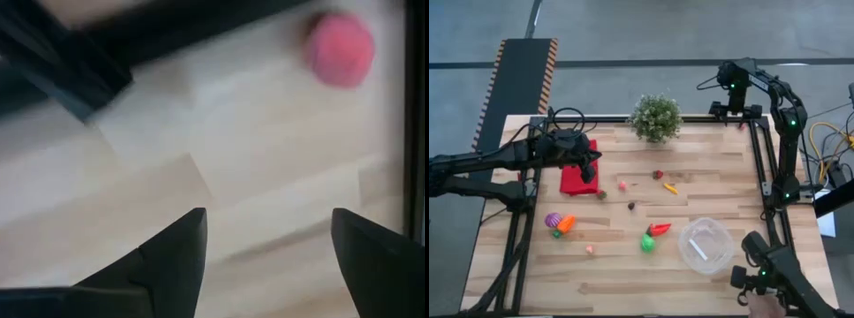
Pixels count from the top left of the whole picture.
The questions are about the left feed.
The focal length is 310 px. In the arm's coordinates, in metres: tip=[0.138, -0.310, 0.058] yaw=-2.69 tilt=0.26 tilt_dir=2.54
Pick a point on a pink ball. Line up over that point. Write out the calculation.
Pink ball: pixel (339, 49)
Going straight down, the gripper lands at: (251, 136)
Offset right in the picture ≈ 0.033 m
Offset up in the picture ≈ 0.049 m
Picture right, in the arm's axes = (cos(yaw), sin(yaw)) = (cos(-2.69), sin(-2.69)) = (-0.900, -0.436)
Picture up, in the arm's axes = (-sin(yaw), cos(yaw)) = (0.436, -0.900)
Move = offset right × picture right + offset up × picture up = 0.033 × (-0.900, -0.436) + 0.049 × (0.436, -0.900) = (-0.008, -0.058) m
Target = tip + move = (0.138, -0.310) + (-0.008, -0.058) = (0.130, -0.368) m
Distance to move = √((-0.008)² + (-0.058)²) = 0.059 m
Lined up to begin with (within 0.02 m)? 0.059 ≥ 0.02, so no
